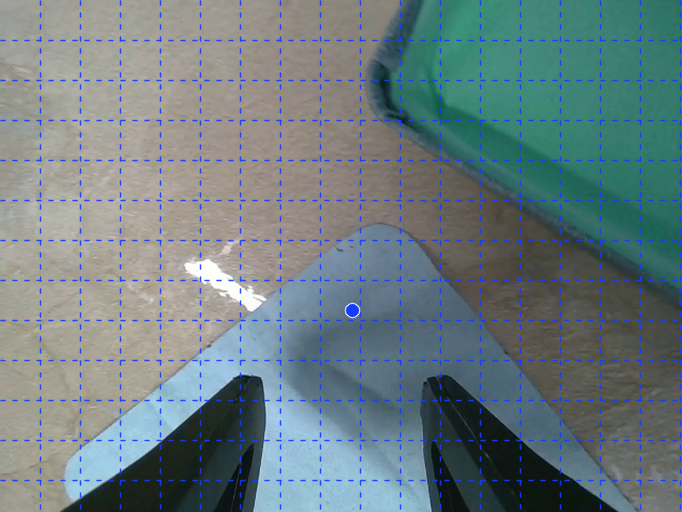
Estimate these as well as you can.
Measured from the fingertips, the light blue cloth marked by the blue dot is 2.1 centimeters away.
